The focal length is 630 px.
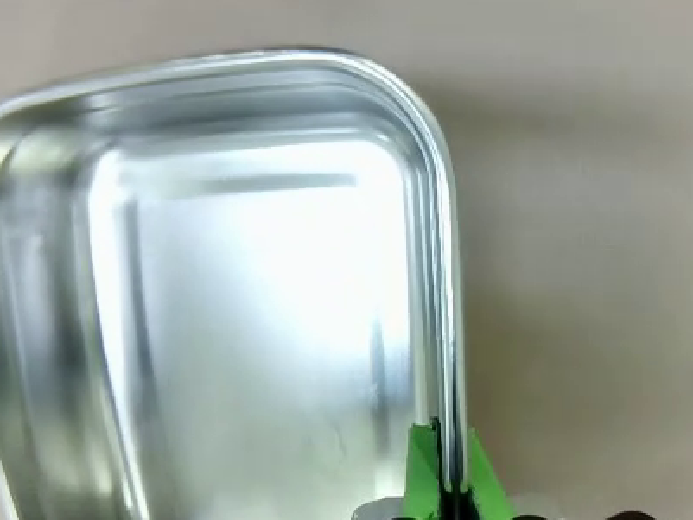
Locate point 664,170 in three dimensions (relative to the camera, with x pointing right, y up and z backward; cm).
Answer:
(9.5, 2.8, -17.0)

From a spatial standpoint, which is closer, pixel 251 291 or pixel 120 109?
pixel 120 109

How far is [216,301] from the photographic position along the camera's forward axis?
19.2 centimetres

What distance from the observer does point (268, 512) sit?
0.202 m

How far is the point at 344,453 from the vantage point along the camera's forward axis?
19.3cm

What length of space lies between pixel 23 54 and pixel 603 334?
0.216m

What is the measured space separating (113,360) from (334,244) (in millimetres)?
86

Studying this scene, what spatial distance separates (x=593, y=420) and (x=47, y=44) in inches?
8.70

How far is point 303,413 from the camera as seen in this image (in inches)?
7.61

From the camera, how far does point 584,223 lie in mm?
176

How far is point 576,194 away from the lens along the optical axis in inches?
6.90

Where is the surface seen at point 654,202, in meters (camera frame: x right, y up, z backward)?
(0.092, 0.018, -0.172)

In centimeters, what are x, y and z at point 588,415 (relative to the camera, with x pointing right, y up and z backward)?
(7.6, -4.9, -18.3)

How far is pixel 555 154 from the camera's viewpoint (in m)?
0.175

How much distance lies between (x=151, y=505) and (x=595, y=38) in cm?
21.3

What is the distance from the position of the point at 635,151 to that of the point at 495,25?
0.056m

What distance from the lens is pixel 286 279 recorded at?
0.188 m

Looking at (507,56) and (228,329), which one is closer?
(507,56)

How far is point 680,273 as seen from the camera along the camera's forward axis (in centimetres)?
17.4

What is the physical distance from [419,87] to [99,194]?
0.106 m
